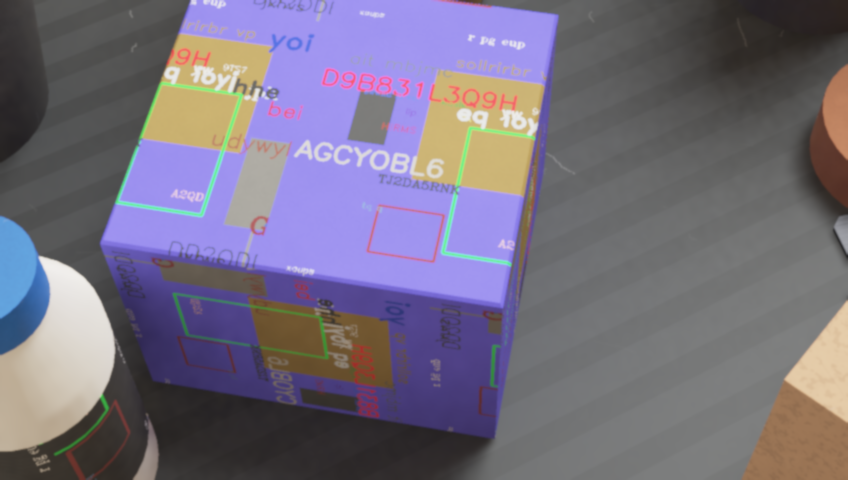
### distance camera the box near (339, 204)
Roughly 0.349 m.

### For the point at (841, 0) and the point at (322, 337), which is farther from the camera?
The point at (841, 0).

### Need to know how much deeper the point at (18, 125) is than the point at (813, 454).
Roughly 0.219 m.

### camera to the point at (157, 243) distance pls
Roughly 0.343 m.

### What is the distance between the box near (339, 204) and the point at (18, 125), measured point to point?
Roughly 0.143 m.

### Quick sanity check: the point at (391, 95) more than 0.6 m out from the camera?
No.

